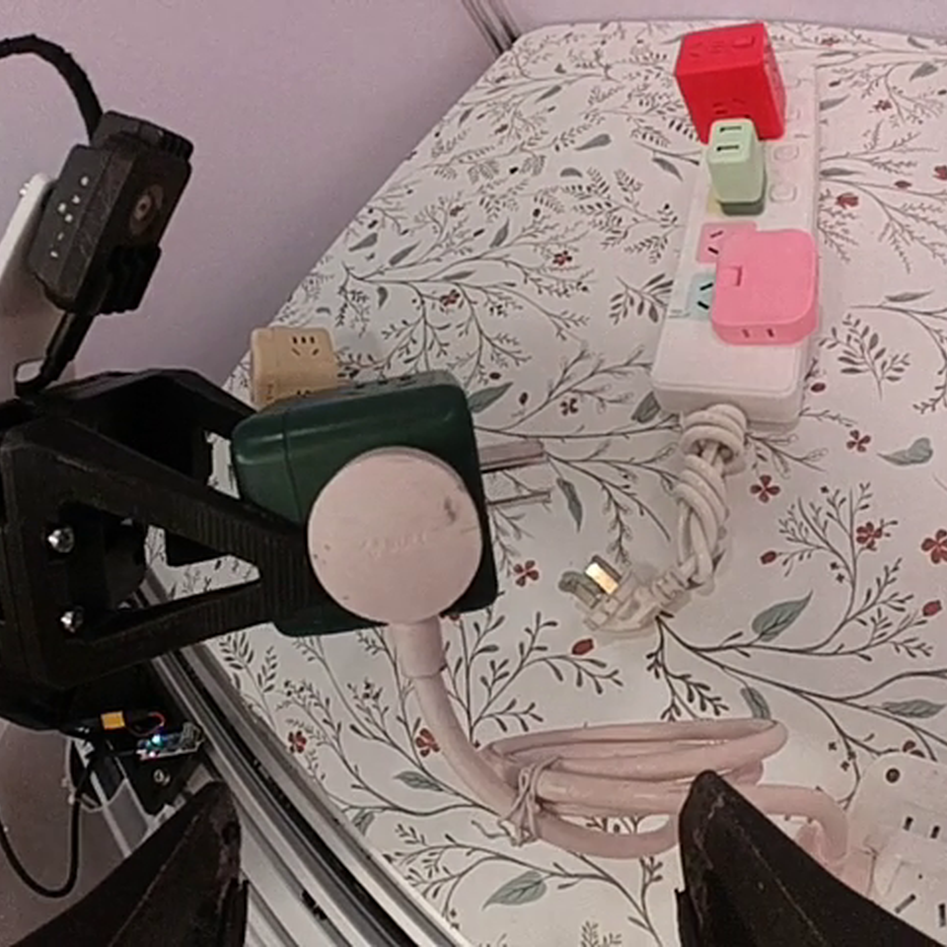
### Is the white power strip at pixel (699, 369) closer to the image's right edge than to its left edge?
Yes

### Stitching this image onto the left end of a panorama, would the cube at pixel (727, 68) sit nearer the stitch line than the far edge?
Yes

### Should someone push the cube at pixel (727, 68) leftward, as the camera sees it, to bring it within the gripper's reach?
Yes

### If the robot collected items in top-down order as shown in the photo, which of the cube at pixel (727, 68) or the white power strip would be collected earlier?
The cube

